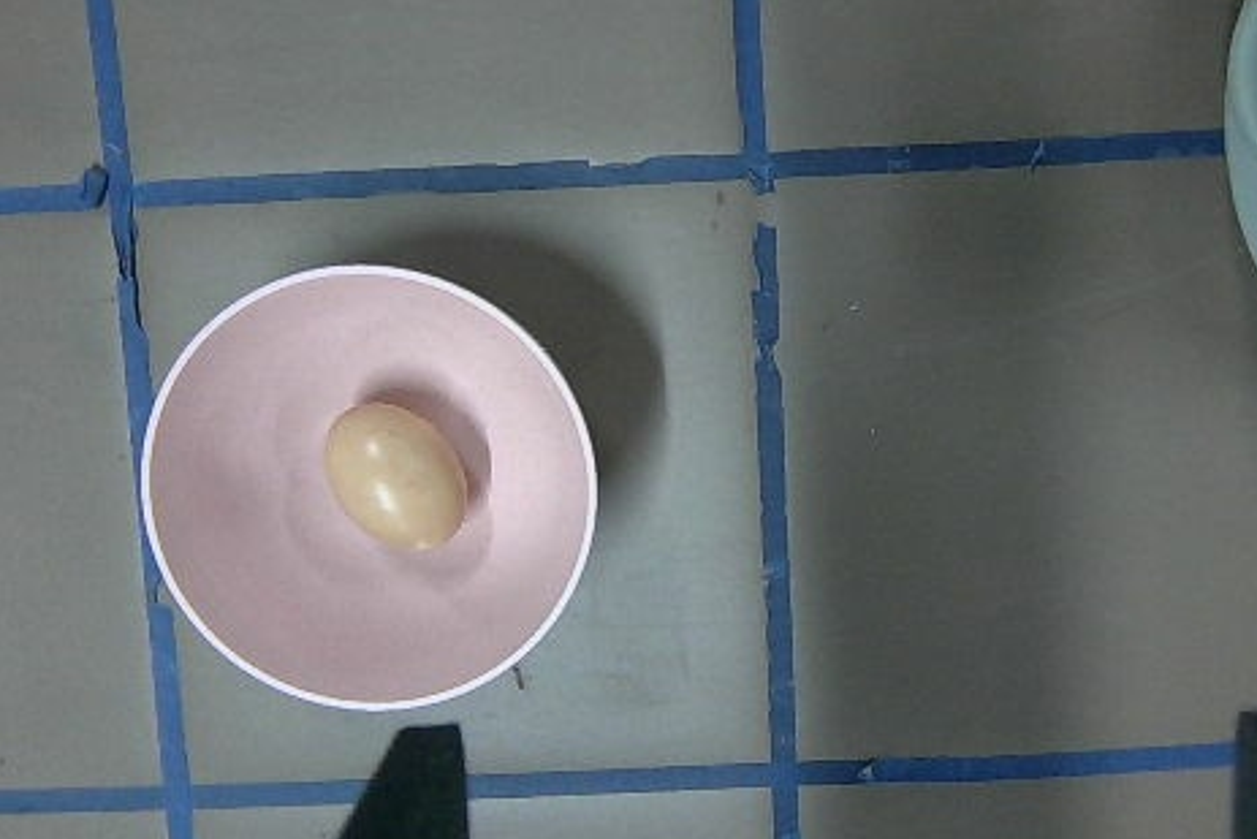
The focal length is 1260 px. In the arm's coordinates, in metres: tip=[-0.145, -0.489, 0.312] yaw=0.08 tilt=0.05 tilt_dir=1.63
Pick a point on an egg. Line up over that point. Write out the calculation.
Egg: pixel (395, 473)
Where the gripper would land: (782, 403)
Offset right in the picture: about -0.139 m
Offset up in the picture: about -0.017 m
Picture right, in the arm's axes = (cos(yaw), sin(yaw)) = (cos(0.08), sin(0.08)) = (0.997, 0.080)
Picture up, in the arm's axes = (-sin(yaw), cos(yaw)) = (-0.080, 0.997)
Move = offset right * picture right + offset up * picture up = -0.139 * (0.997, 0.080) + (-0.017) * (-0.080, 0.997) = (-0.137, -0.028) m
Goal = tip + move = (-0.145, -0.489) + (-0.137, -0.028) = (-0.282, -0.517) m
Distance to move = sqrt((-0.137)^2 + (-0.028)^2) = 0.140 m
Lined up before the move (within 0.02 m)? 0.140 >= 0.02, so no
